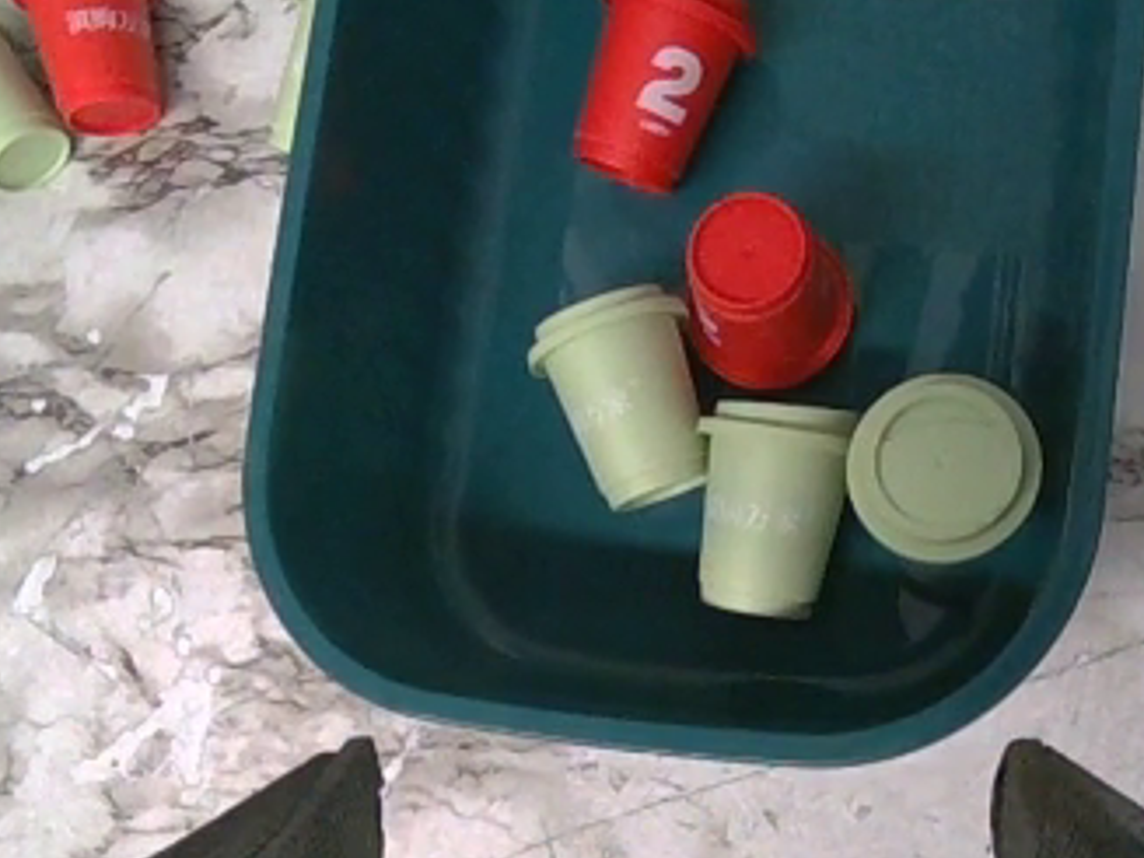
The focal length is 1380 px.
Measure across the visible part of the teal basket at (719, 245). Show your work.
Real span ≈ 16.4 cm
Endpoints: (285, 205), (1125, 283)
Span in the image = √((1125 − 285)² + (283 − 205)²) = 844 px
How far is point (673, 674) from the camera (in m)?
0.307
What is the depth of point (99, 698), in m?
0.348
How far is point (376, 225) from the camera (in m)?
0.298
